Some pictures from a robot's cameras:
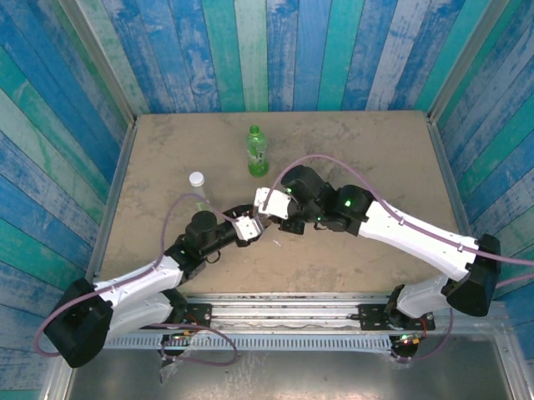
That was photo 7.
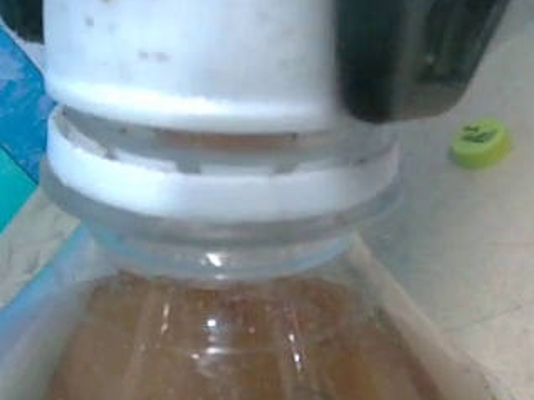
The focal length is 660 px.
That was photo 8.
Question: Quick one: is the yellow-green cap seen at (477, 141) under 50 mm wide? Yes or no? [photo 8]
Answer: Yes.

